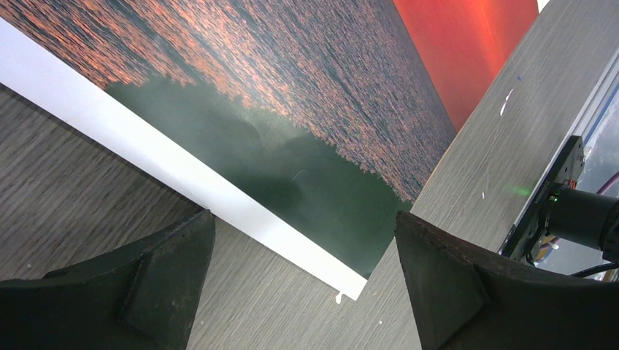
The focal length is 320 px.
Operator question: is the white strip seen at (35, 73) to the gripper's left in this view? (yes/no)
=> Yes.
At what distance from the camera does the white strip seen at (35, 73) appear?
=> 3.9 in.
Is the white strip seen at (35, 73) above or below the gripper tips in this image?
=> Above.
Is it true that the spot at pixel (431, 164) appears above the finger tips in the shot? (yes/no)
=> Yes.
